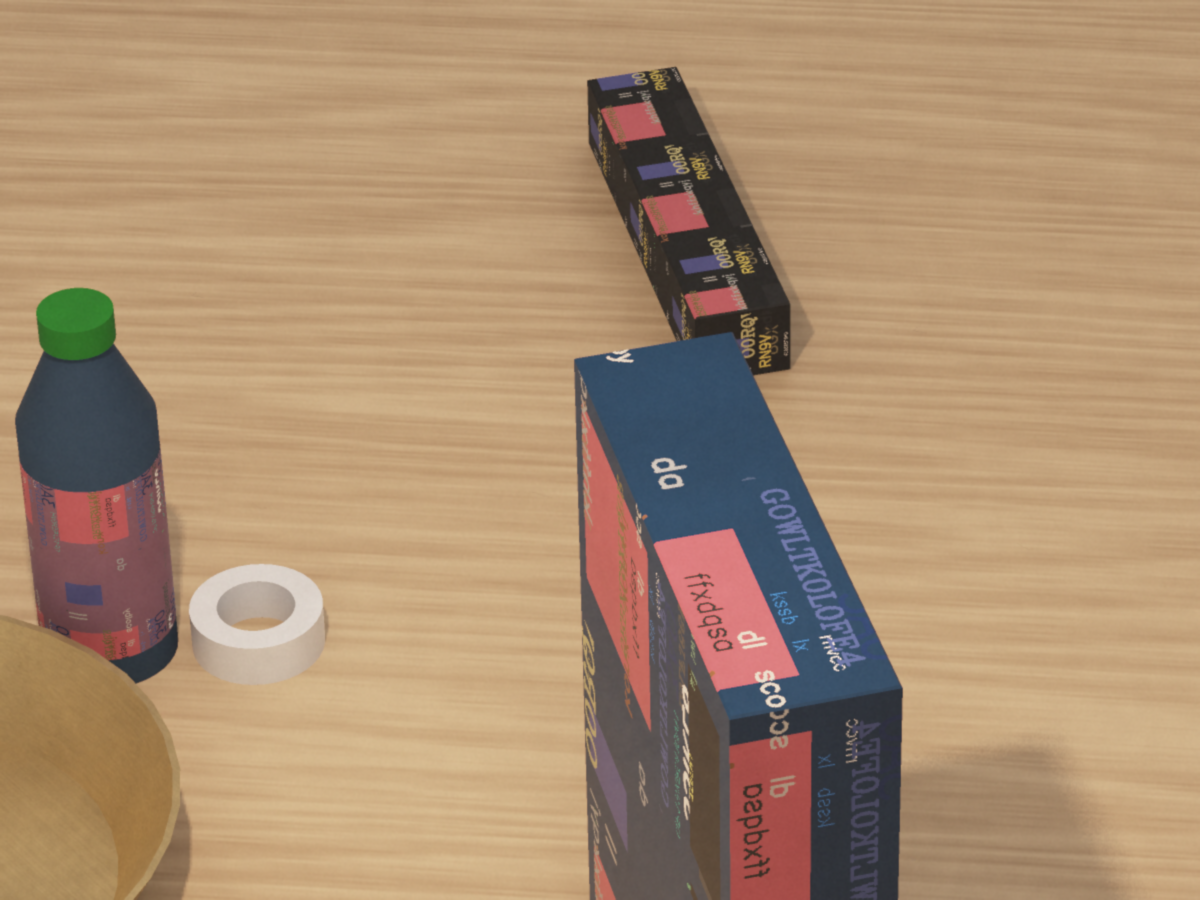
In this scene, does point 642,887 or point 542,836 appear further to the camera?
point 542,836

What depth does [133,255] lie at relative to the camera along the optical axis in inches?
87.17

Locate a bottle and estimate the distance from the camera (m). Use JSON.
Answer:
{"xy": [95, 491], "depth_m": 1.911}

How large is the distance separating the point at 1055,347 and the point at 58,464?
47.8 cm

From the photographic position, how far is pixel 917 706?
1953mm

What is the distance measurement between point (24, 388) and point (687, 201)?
0.999 feet

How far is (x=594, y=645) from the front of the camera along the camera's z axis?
5.577 feet

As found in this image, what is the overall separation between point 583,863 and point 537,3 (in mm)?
622

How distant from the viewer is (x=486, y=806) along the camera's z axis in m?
1.910

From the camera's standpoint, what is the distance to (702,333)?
2.110 meters

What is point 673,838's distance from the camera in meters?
1.618

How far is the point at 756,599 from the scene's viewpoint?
1.542m

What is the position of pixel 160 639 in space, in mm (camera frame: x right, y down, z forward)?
(-177, 76, 1971)

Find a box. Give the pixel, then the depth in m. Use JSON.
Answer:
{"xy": [687, 216], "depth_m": 2.166}

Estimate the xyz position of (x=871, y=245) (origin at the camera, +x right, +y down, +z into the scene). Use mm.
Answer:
(123, -92, 2209)

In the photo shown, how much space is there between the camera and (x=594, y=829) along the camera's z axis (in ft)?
5.780

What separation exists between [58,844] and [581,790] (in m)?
0.205

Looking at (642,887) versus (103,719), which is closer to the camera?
(642,887)

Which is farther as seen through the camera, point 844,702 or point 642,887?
point 642,887
